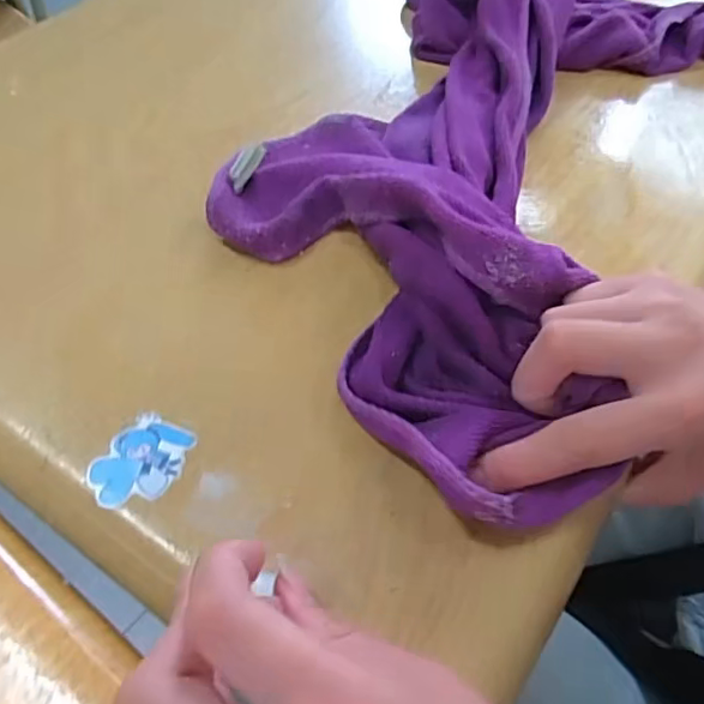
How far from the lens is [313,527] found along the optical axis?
0.761 feet

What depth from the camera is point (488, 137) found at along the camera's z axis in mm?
328

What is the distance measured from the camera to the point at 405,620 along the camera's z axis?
216 mm

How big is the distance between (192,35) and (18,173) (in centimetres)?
13.5

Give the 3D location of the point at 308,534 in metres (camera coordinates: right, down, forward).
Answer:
(-0.014, 0.060, 0.231)

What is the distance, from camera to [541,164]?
346mm

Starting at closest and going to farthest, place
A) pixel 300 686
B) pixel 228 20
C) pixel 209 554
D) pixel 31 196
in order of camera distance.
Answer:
pixel 300 686
pixel 209 554
pixel 31 196
pixel 228 20

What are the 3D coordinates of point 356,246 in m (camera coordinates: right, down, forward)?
(0.002, -0.047, 0.305)

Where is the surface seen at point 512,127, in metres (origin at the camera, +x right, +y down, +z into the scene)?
(0.078, -0.109, 0.328)

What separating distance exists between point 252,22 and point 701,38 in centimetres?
27.1

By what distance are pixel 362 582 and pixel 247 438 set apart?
0.066 m

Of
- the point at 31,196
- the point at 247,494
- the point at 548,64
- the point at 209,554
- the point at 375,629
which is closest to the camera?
the point at 209,554

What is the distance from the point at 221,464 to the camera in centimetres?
24.7

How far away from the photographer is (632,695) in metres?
0.420

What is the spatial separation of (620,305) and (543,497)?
0.075 m

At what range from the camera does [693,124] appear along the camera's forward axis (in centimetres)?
37.5

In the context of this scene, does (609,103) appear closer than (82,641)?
No

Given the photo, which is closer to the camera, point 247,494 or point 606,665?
point 247,494

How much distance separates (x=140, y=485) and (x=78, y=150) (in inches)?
7.15

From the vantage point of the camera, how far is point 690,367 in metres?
0.226

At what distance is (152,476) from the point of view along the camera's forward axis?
0.242m

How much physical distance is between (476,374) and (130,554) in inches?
5.23

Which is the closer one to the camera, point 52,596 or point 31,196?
point 52,596
